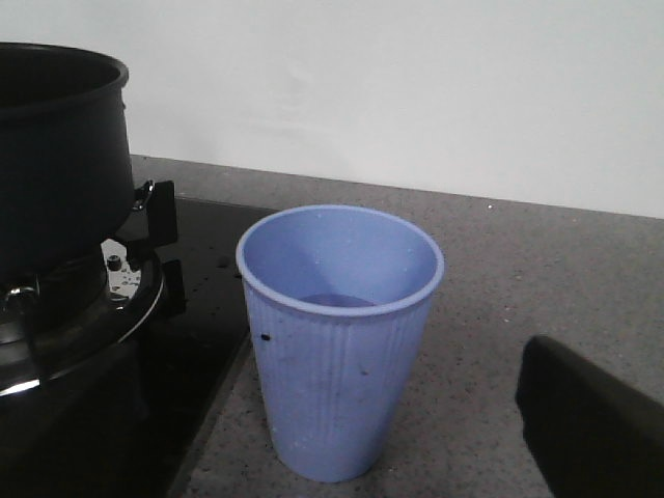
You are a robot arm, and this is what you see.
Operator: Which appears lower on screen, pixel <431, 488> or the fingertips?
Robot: pixel <431, 488>
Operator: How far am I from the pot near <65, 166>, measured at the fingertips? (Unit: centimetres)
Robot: 18.5 centimetres
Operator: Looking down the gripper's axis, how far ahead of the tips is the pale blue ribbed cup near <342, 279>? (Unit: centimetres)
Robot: 13.0 centimetres
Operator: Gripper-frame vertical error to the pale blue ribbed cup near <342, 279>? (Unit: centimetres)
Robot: 3.7 centimetres down
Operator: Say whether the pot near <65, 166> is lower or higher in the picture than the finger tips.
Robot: higher
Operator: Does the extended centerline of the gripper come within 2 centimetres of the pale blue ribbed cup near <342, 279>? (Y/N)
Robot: N
